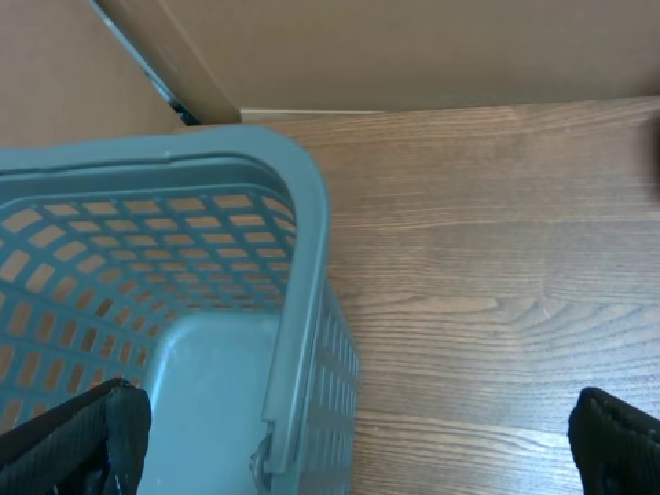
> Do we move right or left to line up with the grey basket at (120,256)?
left
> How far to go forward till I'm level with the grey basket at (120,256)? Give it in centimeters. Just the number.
26.7
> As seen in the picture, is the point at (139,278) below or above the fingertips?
above
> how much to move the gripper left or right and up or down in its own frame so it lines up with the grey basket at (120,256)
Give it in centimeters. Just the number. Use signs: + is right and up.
-20.0, -10.1
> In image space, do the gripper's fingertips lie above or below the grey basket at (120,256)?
below
